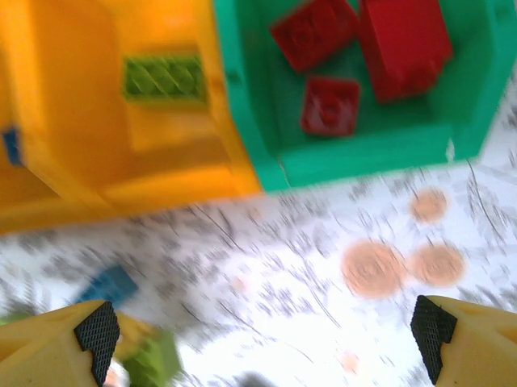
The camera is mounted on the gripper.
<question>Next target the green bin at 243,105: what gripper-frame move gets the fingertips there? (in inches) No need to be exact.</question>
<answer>Left: 0 inches / up: 2 inches / forward: 3 inches.</answer>
